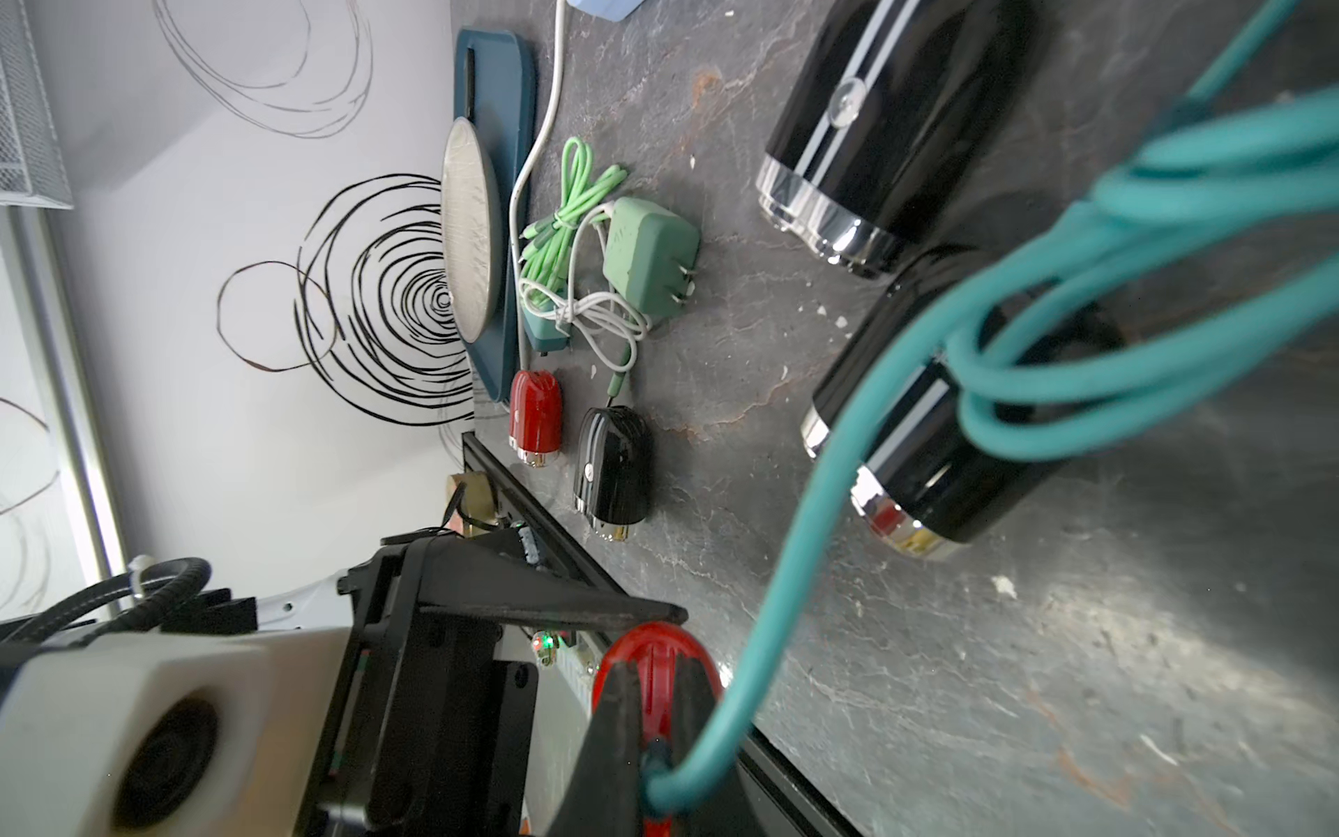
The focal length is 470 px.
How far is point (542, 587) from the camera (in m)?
0.140
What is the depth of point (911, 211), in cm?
12.0
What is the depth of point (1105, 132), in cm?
10.5
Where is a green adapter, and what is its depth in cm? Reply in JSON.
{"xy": [653, 239], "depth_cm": 21.2}
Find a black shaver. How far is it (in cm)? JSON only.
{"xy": [909, 79], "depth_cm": 11.0}
